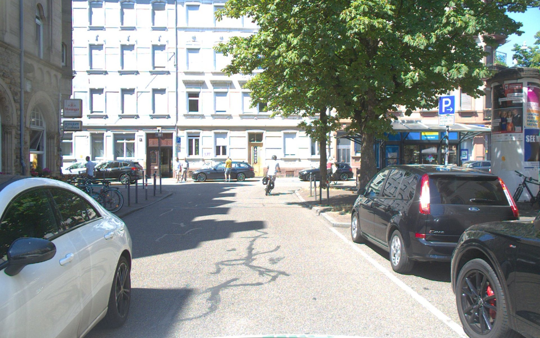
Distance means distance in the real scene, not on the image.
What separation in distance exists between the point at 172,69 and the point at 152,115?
412cm

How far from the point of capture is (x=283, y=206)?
16600 millimetres

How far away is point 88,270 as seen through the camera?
337 centimetres

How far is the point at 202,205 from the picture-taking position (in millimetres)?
16754

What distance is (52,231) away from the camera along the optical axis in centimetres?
321

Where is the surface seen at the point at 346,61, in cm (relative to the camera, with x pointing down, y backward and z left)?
(-325, -1488, -235)

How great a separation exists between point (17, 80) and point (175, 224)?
30.3 ft

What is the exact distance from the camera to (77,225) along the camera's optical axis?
352 centimetres

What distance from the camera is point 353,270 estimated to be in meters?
6.82

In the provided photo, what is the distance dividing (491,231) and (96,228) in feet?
11.4

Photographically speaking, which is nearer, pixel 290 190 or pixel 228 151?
pixel 290 190

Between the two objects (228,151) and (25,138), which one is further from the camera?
(228,151)

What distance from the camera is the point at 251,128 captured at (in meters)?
39.5

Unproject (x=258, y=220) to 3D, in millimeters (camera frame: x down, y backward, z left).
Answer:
(1433, -12693, 432)

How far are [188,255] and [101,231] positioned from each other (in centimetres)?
401

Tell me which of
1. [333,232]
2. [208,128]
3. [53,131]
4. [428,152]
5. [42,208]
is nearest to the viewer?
[42,208]

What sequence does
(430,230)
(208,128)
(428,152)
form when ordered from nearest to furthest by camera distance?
(430,230) → (428,152) → (208,128)

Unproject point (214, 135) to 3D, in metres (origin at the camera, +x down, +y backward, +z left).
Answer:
(-2.51, -39.41, 5.22)

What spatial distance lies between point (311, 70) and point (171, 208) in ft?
22.6

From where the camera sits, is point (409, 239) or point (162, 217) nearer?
point (409, 239)

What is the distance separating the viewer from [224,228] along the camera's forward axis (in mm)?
11069

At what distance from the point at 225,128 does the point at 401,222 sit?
33.7m

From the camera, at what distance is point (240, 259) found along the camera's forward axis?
7.39 meters
